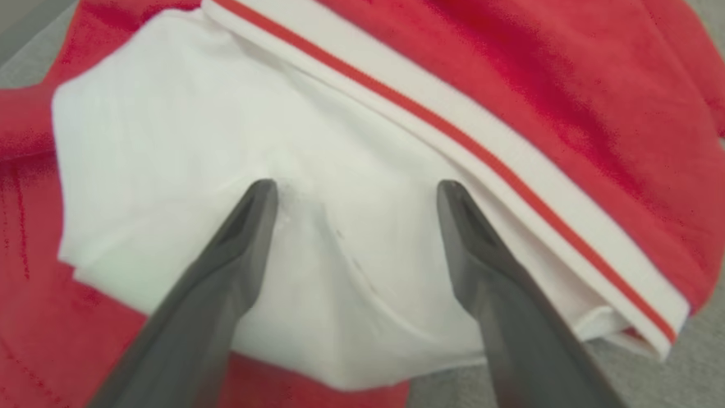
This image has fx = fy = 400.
### What distance is the garment seen at [477, 35] from the camera at?
4.7 inches

### How much farther into the scene does pixel [486, 153] lie than pixel [514, 396]?
1.6 inches

### what depth is pixel [502, 212] at
4.3 inches

### Estimate the camera's range to pixel [564, 212].
4.1 inches

### Find the depth of pixel [438, 0].
4.8 inches

### Find the depth of pixel [657, 208].
4.3 inches

### Work out how far pixel [605, 199] is from the camera's viewpoint.
4.2 inches

